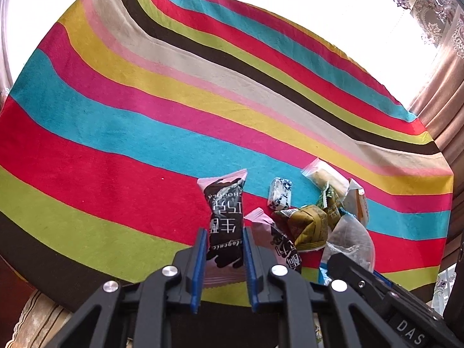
From the image, the width of the small white-and-blue sweet is estimated at 2.5 cm.
The range from the camera to the pale roll is 24.0 cm.
In this image, the depth of the pink-and-brown chocolate bar is roughly 12.0 cm.
The distance between the lens and the striped cloth is 20.1 cm.
